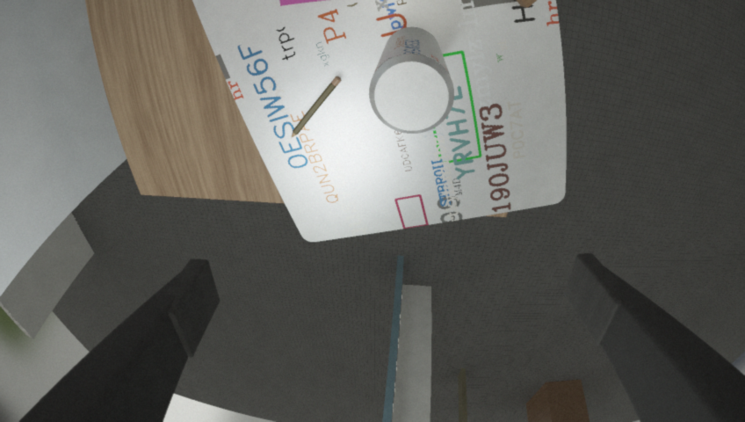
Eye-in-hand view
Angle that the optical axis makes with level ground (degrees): 52 degrees
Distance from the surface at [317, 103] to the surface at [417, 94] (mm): 169 mm
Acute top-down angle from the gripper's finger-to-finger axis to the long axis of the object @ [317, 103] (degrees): 50 degrees
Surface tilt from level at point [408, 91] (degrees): 0 degrees
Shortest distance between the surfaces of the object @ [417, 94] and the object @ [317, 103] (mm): 48 mm
